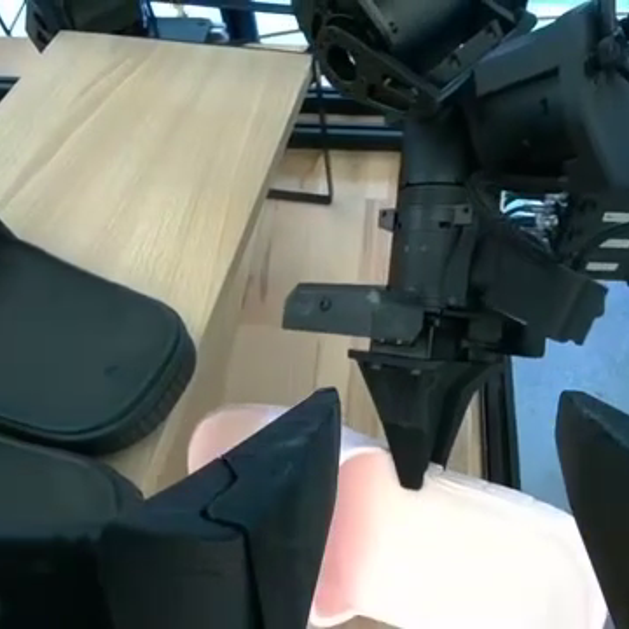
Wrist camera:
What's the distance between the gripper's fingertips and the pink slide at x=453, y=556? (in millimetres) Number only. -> 208
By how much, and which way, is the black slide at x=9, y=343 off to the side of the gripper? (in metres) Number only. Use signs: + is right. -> -0.182
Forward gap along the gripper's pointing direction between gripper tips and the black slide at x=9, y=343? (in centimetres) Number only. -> 13.9
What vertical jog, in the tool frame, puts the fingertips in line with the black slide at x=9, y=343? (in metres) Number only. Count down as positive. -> 0.042
